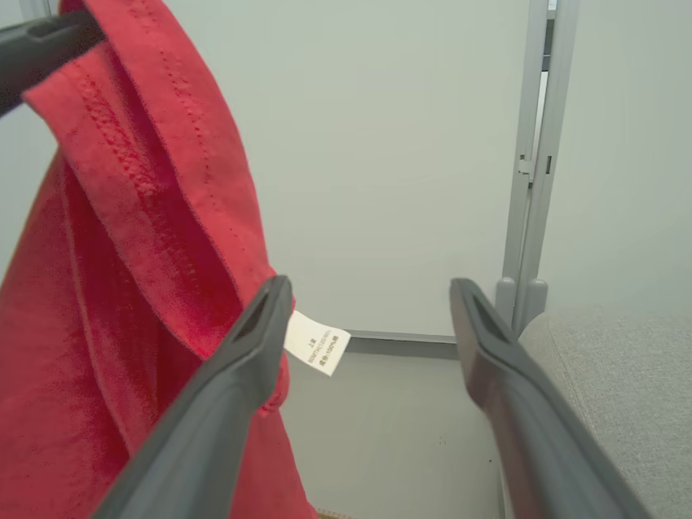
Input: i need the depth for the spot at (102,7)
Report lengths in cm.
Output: The depth is 11.5 centimetres.
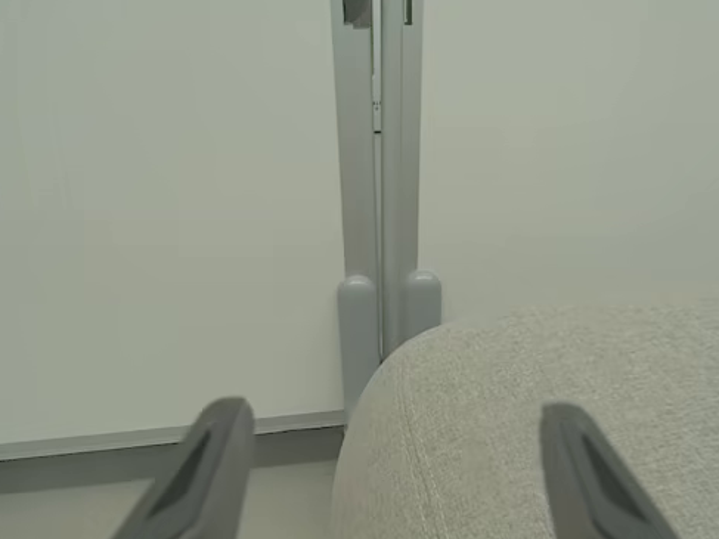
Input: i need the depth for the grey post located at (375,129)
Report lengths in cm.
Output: The depth is 69.3 centimetres.
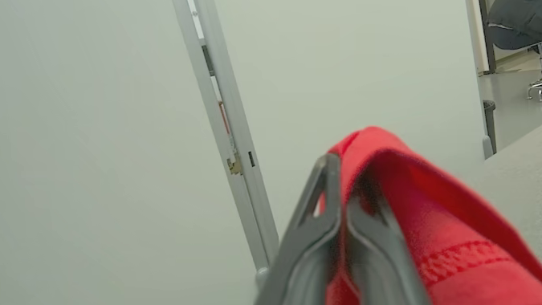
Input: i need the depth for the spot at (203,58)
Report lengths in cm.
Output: The depth is 83.8 centimetres.
